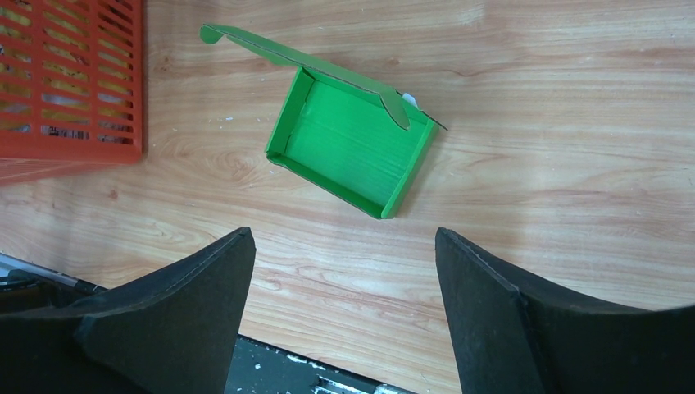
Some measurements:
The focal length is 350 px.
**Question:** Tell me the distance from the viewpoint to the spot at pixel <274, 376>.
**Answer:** 32.2 cm

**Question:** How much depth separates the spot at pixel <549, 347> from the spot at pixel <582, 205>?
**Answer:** 16.8 cm

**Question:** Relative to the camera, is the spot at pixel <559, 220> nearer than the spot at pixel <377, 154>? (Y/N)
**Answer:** Y

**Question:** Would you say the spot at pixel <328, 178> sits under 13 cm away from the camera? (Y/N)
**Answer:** N

